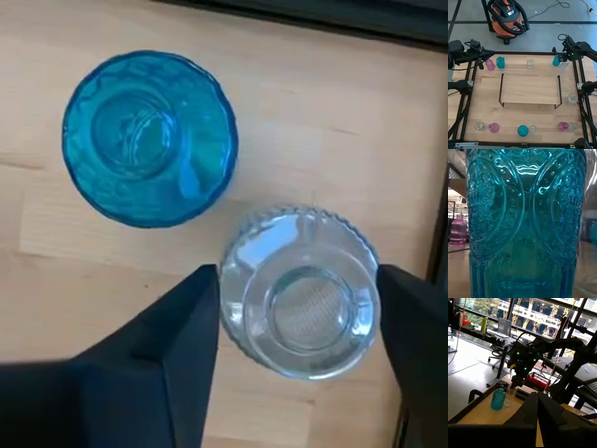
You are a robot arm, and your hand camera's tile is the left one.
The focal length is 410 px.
Measure the width of the teal vase located at (x=148, y=137) from the image. -> 6.1cm
